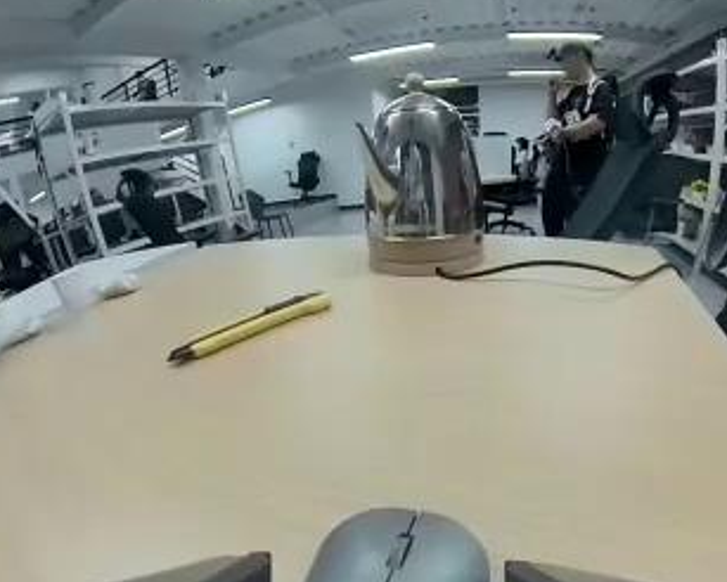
Pixel (671, 498) is how far from the camera?
[A] 6.5 cm [B] 2.3 cm [C] 3.8 cm [D] 10.9 cm
D

Estimate depth: pixel (631, 150).
[A] 71.6 cm [B] 48.2 cm [C] 32.5 cm [D] 106.3 cm
A

Pixel (692, 358) to pixel (671, 498), how far?
[A] 15.2 cm [B] 9.3 cm
A

Give the depth of pixel (86, 337) relative to the camera.
[A] 77.5 cm [B] 25.1 cm [C] 14.3 cm [D] 44.1 cm
D

